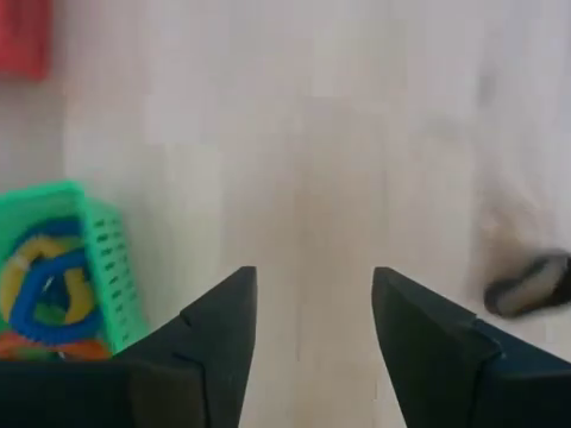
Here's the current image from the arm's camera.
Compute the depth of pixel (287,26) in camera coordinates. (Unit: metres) 0.218 metres or so.
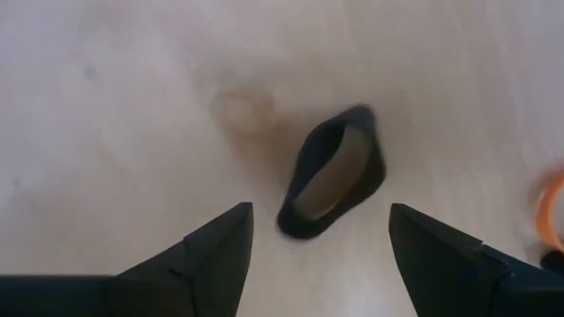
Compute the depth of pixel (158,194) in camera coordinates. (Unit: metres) 0.134 metres or so.
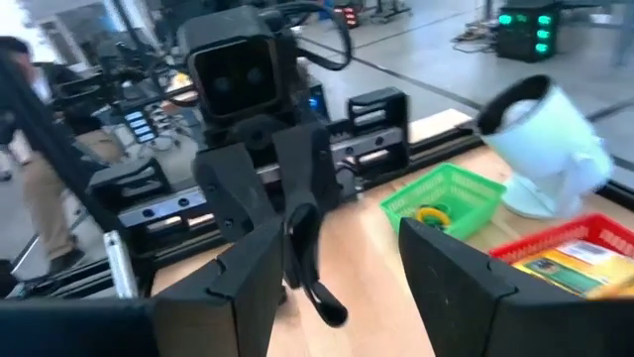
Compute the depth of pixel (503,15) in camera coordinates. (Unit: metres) 3.141 metres or so.
